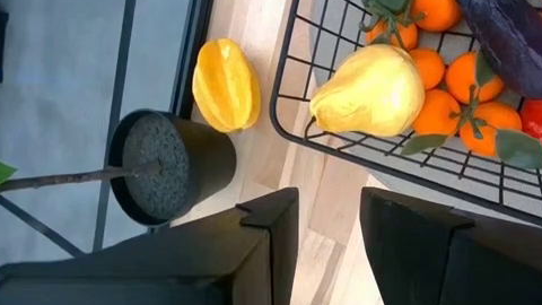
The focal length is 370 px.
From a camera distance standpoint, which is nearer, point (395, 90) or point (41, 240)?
point (395, 90)

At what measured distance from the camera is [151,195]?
438 millimetres

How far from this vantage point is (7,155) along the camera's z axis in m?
2.364

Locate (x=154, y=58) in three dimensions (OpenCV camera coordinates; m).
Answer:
(-0.515, -0.419, 1.648)

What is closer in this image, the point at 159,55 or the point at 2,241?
the point at 159,55

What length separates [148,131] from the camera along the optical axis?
43.2 centimetres

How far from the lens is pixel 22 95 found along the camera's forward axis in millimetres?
2246

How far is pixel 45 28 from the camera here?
2076 millimetres

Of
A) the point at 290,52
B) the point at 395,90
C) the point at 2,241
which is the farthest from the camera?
the point at 2,241

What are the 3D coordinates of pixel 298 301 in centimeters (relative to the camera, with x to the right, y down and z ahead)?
(3.3, 17.3, 42.8)

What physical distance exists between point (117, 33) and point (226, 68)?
1585 millimetres

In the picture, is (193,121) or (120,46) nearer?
(193,121)

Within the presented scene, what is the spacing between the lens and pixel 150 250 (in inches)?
2.00

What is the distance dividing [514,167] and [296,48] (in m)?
0.236

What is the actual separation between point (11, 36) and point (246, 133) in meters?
2.446

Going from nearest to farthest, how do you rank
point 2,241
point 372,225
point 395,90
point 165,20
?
point 372,225, point 395,90, point 165,20, point 2,241

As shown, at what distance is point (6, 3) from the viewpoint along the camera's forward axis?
7.427 ft

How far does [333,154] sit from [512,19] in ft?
0.538

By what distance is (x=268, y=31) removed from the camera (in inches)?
15.65

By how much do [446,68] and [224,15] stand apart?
25.1 cm

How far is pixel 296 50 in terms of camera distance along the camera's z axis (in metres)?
0.384

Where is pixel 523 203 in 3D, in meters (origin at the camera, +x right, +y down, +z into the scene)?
(0.214, 0.044, 0.293)

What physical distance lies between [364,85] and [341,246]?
19.6cm
